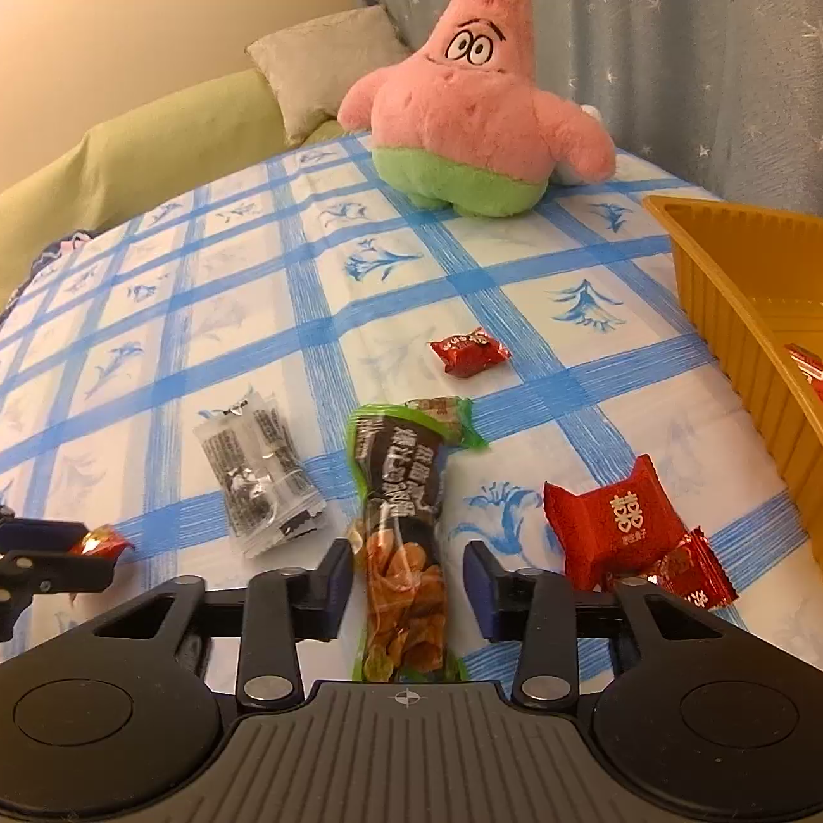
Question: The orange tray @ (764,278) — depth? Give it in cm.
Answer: Depth: 25.7 cm.

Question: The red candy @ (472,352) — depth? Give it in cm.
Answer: Depth: 24.2 cm.

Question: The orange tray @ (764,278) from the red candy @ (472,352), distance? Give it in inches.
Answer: Approximately 9.4 in.

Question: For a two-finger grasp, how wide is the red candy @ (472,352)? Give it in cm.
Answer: Around 2.1 cm, I'd say.

